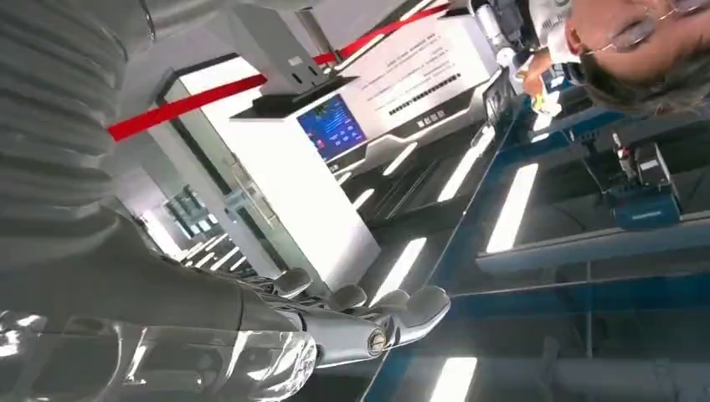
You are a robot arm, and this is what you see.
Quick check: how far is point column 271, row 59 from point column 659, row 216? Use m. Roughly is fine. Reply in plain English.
About 2.0 m apart.
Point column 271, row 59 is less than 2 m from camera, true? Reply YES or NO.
YES
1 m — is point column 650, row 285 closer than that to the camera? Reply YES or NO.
NO
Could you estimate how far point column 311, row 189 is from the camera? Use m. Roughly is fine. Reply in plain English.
Approximately 3.8 m.
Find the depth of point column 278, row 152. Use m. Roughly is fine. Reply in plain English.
It's roughly 3.6 m from the lens.
